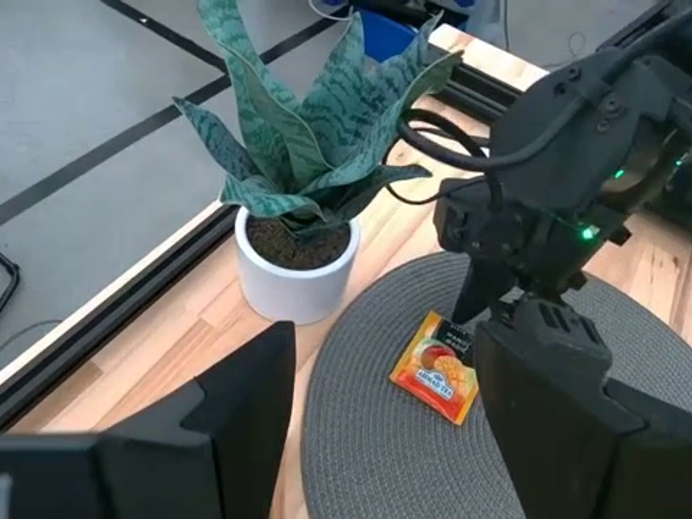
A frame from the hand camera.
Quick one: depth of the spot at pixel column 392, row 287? 424 millimeters
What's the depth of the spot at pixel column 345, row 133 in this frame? 293 millimeters
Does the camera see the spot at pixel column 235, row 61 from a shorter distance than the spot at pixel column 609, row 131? nope
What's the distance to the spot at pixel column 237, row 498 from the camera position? 67 millimeters
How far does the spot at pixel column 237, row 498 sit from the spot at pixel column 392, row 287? 362 millimeters
